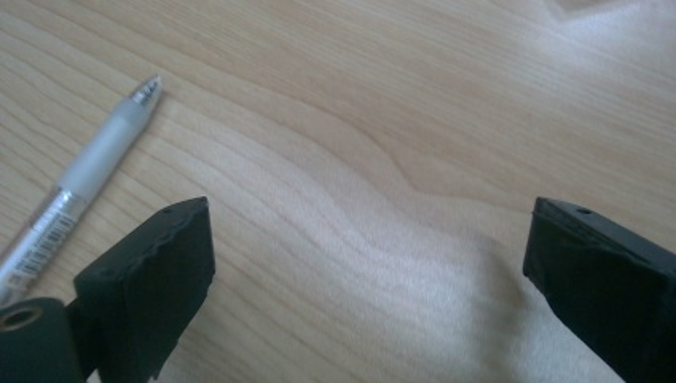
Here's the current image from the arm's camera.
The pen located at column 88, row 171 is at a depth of 4.6 inches.
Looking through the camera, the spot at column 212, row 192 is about 4.8 inches away.
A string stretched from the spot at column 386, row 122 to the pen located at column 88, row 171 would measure 4.2 inches.
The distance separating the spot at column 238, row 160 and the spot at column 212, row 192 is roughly 0.6 inches.
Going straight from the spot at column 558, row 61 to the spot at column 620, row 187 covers 2.3 inches.
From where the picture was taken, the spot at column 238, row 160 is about 5.0 inches away.
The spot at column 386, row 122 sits 5.2 inches from the camera.
